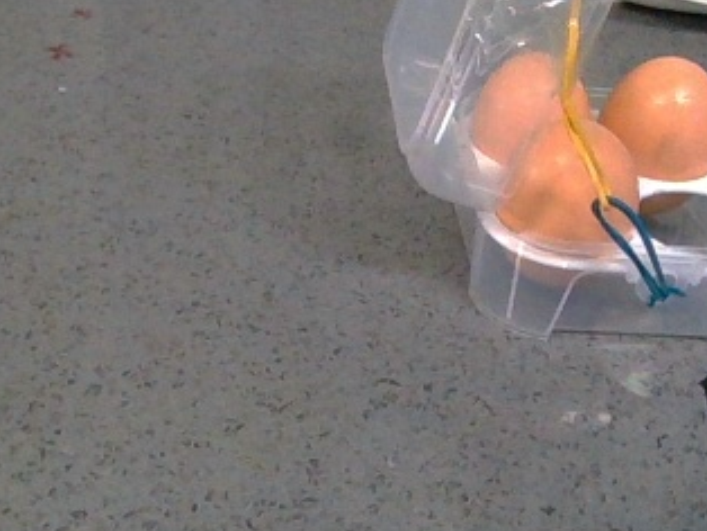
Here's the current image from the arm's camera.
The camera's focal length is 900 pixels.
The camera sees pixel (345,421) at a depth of 9.9 inches.
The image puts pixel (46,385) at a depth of 9.8 inches.
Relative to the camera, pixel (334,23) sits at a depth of 18.7 inches.
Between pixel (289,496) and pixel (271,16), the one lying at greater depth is pixel (271,16).
